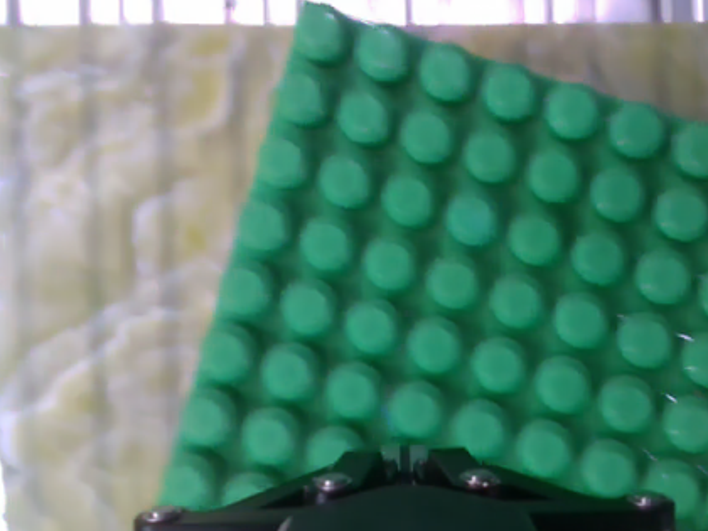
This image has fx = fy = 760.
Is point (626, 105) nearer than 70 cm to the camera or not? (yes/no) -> yes
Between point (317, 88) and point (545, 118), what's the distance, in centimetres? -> 11 cm
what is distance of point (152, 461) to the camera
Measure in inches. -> 17 in
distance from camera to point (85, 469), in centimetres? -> 44 cm
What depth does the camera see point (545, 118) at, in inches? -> 14 in
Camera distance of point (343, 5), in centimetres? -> 43 cm
